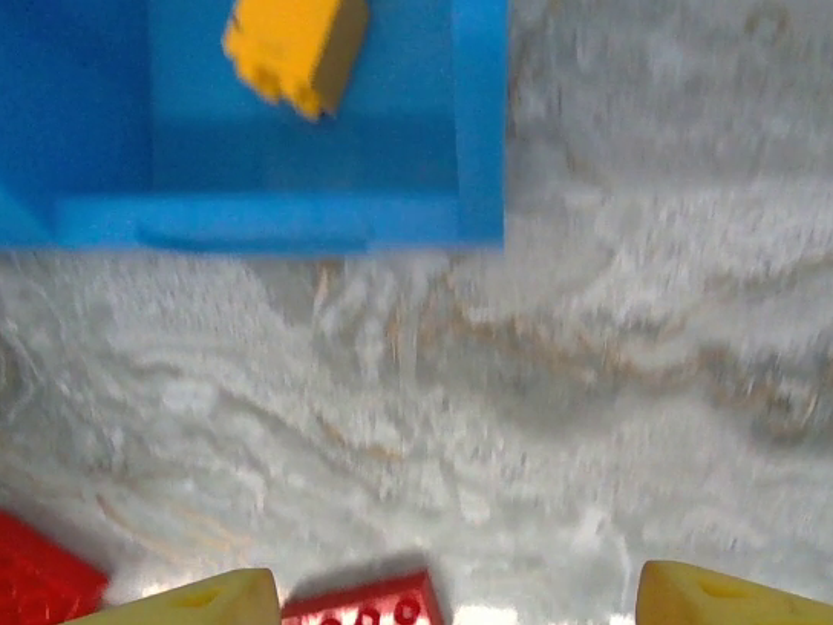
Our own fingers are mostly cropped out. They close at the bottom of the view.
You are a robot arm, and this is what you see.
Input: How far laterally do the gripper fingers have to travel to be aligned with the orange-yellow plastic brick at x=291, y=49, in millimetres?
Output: 52 millimetres left
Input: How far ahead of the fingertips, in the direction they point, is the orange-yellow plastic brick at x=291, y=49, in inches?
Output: 5.9 inches
